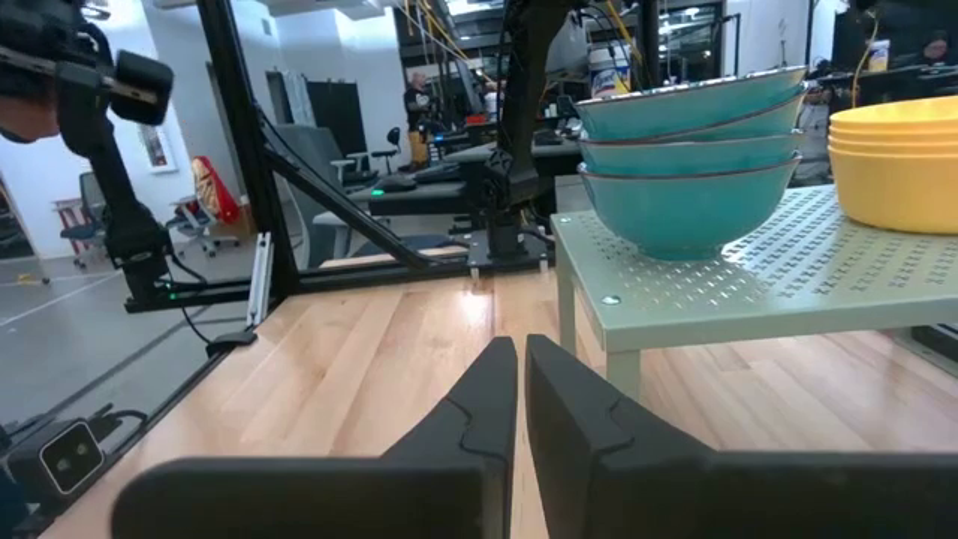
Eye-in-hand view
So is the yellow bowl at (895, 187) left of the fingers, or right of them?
right
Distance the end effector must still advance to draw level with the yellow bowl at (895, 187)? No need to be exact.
17 centimeters
